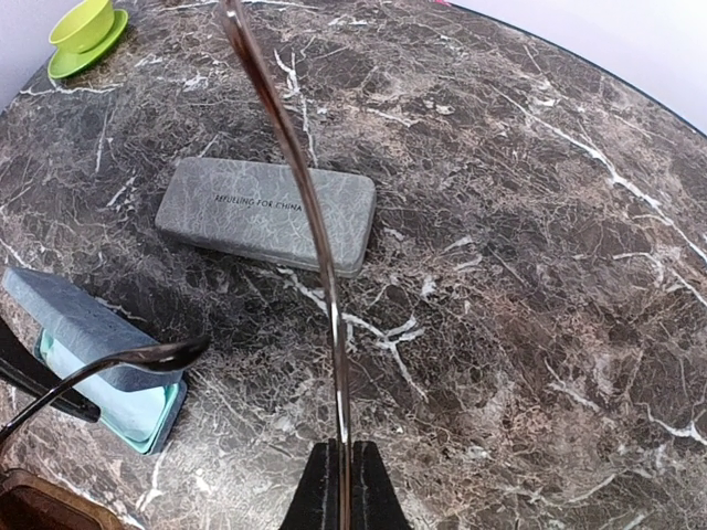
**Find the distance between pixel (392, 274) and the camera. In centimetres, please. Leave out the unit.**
26.7

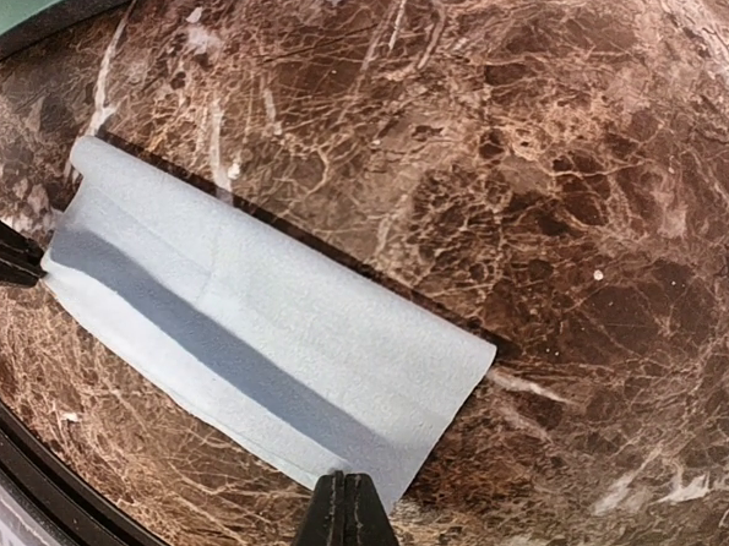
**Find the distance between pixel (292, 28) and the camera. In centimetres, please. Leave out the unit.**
10.2

